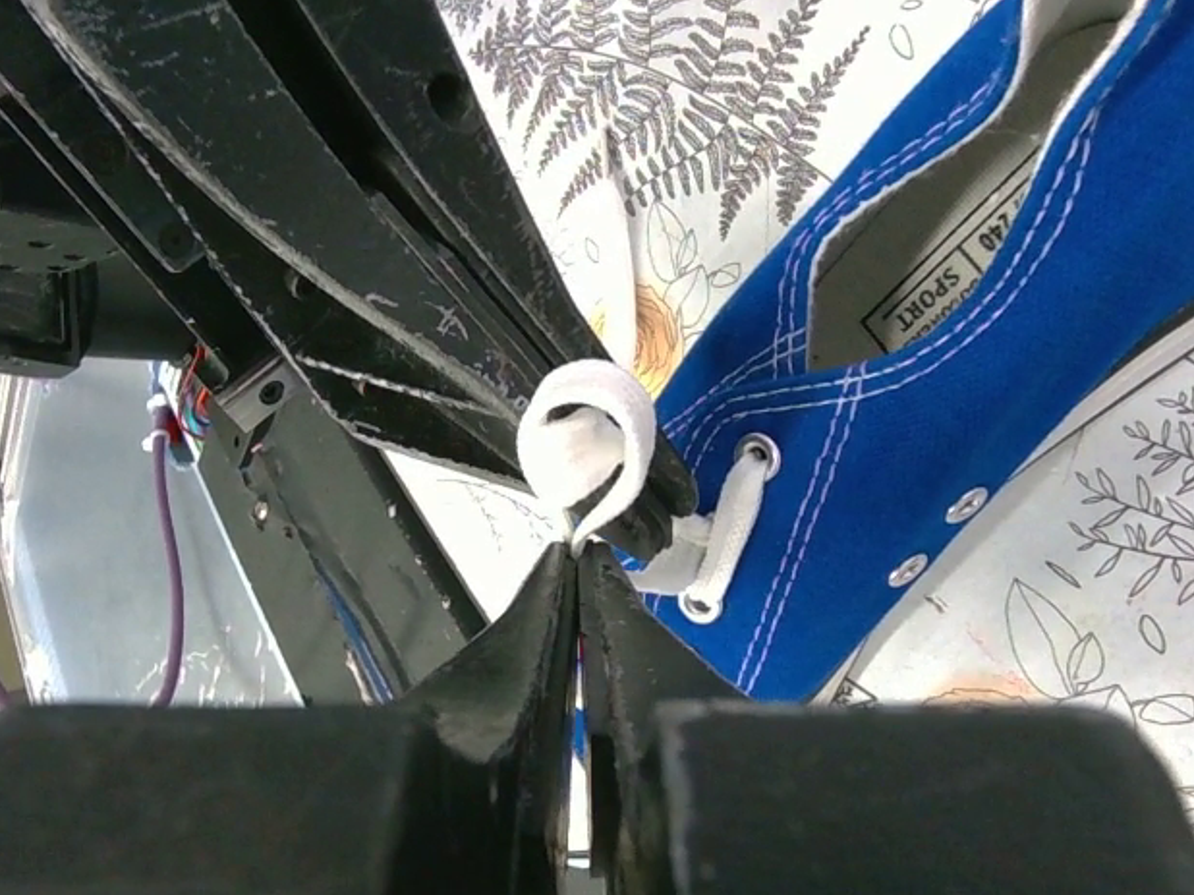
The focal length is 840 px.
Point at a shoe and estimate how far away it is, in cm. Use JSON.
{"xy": [1067, 209], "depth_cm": 11.4}
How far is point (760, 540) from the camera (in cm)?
16.1
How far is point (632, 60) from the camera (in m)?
0.252
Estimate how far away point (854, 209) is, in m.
0.141
